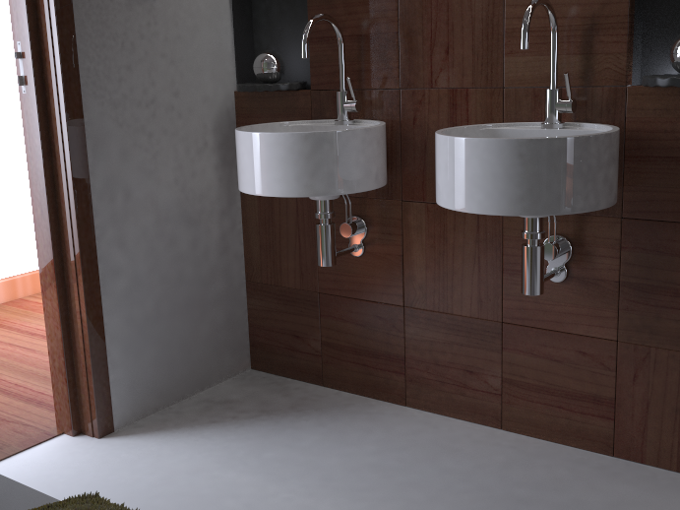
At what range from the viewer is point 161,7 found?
2.53 metres

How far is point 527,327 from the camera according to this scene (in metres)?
2.37

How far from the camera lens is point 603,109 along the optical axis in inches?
83.9

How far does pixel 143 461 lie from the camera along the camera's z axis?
2358mm

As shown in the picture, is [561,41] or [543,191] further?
[561,41]

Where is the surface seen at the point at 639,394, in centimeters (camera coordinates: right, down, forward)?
(75, 35, 223)

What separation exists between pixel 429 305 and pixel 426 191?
0.33 meters

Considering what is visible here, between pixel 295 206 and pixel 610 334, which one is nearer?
pixel 610 334

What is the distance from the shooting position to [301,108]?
8.76ft

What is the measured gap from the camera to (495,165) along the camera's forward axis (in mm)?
1875

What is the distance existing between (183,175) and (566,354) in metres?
1.24

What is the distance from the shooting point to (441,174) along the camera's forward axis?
2011mm

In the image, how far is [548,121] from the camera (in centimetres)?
215

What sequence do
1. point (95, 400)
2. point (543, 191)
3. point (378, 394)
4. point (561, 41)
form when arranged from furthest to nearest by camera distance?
1. point (378, 394)
2. point (95, 400)
3. point (561, 41)
4. point (543, 191)

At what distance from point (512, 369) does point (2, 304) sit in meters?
2.52

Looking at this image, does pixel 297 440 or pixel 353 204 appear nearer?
pixel 297 440

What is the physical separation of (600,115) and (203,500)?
4.44 ft

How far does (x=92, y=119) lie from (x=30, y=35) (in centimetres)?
27

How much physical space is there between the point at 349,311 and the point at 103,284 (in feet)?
2.47

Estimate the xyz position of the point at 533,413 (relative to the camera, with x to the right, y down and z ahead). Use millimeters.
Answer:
(531, 433, 2413)

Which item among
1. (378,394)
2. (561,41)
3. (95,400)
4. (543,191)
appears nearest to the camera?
(543,191)

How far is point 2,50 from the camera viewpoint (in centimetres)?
386

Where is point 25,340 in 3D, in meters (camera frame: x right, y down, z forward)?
(-1.25, 0.34, 3.42)
